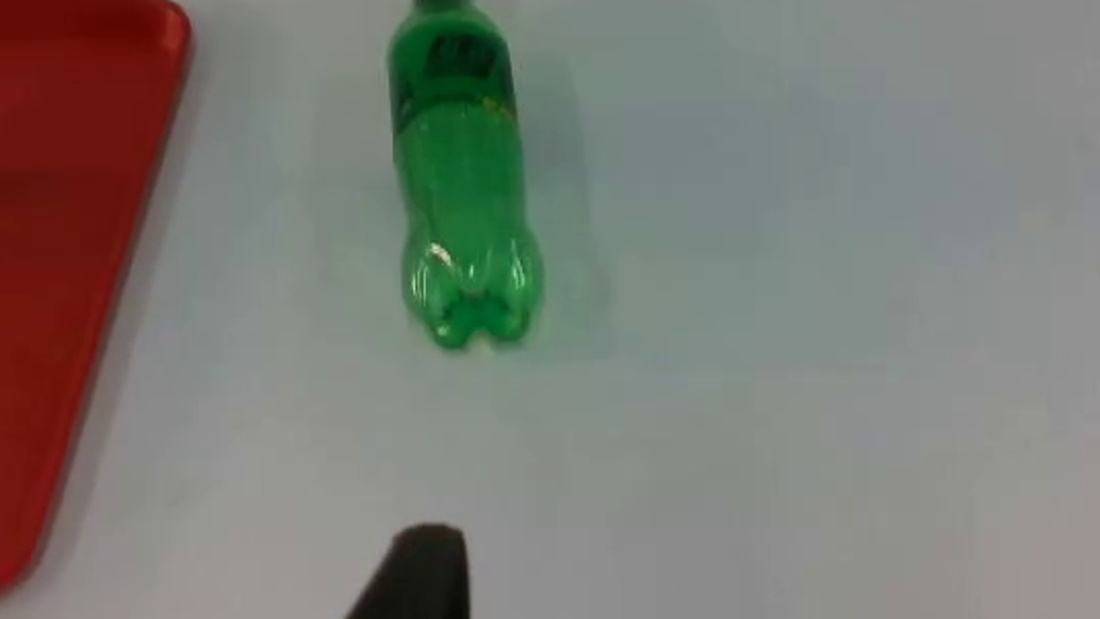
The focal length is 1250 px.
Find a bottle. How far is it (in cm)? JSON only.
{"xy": [471, 264], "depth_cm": 52.4}
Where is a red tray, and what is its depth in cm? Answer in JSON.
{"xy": [33, 77], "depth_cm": 67.8}
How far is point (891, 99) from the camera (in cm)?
63.3
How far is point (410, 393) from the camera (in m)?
0.54
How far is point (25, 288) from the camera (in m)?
0.59
